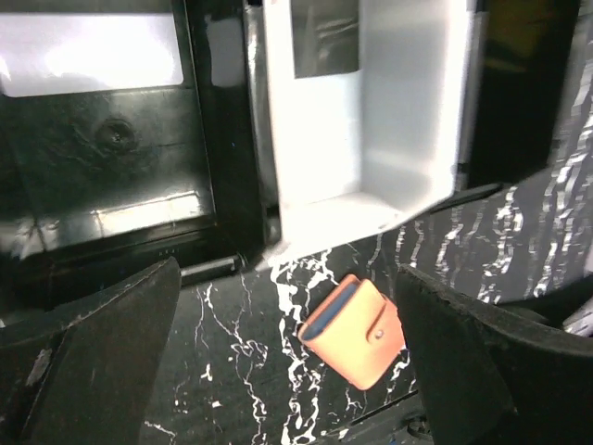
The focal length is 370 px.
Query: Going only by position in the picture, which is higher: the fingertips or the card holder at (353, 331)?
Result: The fingertips.
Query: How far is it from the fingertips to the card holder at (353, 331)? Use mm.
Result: 189 millimeters.
